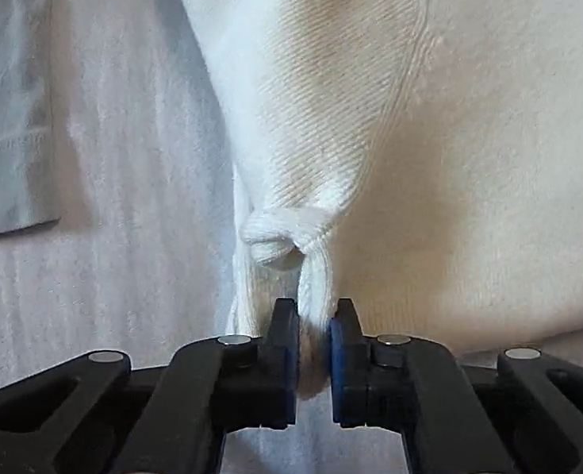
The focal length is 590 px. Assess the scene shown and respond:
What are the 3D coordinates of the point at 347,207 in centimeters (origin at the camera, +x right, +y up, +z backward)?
(1.4, 0.7, -14.4)

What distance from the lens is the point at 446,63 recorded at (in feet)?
0.57

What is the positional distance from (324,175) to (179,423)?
0.08 meters

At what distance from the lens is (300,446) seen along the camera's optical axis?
192 mm

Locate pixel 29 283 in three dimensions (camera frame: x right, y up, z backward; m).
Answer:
(-0.077, -0.015, -0.164)

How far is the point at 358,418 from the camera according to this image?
0.352 ft

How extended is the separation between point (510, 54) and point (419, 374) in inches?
5.46

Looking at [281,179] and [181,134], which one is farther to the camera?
[181,134]

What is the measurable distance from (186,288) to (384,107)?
0.08 metres

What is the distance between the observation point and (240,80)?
0.486 ft

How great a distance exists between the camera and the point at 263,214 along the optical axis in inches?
5.56

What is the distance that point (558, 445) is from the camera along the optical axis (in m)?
0.07

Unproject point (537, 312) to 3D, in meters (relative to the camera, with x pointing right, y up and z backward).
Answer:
(0.079, -0.026, -0.181)

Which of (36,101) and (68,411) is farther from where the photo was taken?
(36,101)

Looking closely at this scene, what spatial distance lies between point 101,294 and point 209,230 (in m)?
0.04

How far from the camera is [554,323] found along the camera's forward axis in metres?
0.18

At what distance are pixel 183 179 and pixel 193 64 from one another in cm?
3.9

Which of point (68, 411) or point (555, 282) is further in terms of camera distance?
point (555, 282)

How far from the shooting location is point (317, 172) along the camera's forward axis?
0.14 meters

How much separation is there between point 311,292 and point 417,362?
0.131 feet

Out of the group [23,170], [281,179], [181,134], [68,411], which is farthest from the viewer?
[181,134]

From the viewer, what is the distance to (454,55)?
17.7 cm

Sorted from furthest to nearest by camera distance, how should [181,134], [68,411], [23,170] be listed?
[181,134]
[23,170]
[68,411]
